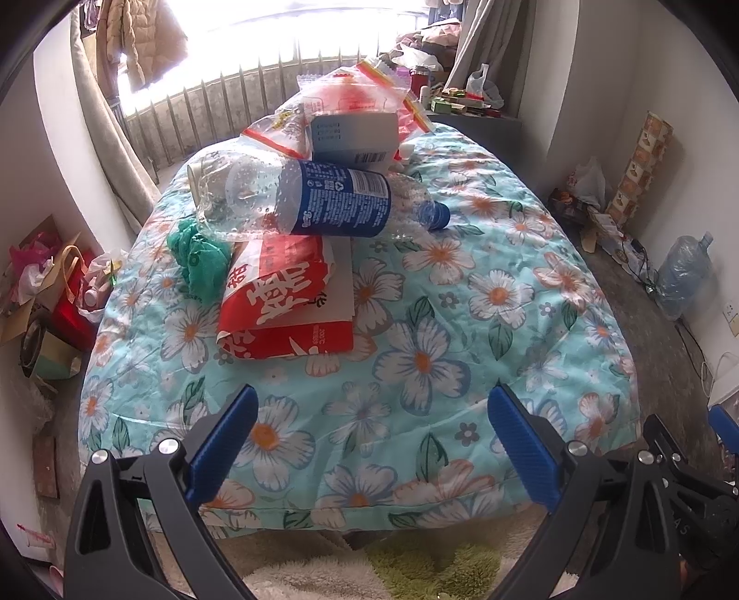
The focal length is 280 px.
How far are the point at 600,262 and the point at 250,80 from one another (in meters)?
2.655

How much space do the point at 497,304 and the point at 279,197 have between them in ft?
0.674

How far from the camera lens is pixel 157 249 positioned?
28.6 cm

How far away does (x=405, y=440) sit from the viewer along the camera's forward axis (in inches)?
7.09

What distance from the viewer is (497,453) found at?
172mm

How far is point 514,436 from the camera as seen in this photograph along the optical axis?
0.283ft

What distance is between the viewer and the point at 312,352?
21.1cm

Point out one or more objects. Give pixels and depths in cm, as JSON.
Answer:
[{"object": "crushed plastic bottle", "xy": [323, 203], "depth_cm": 19.1}, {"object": "green plastic wad", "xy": [199, 258], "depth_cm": 20.3}, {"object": "flowered quilt", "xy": [462, 333], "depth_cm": 22.6}, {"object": "white carton", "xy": [353, 136], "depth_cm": 19.5}]

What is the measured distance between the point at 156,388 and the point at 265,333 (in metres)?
0.115

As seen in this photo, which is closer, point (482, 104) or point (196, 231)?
point (196, 231)

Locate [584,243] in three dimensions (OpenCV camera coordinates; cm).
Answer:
(106.8, -33.6, 109.7)

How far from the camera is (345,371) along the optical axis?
0.671ft

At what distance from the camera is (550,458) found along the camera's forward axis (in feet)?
0.206

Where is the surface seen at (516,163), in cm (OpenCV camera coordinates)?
(81.5, -82.0, 128.4)

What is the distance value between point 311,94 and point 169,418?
11.03 inches

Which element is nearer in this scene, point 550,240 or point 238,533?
point 238,533

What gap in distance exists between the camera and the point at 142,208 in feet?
3.489
